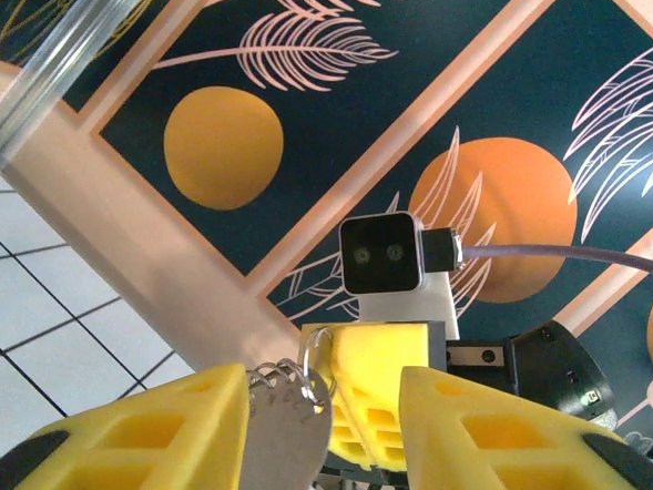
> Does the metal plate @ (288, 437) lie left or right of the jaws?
Left
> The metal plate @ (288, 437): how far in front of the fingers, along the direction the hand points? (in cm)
~3.0 cm
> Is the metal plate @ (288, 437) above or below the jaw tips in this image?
Below
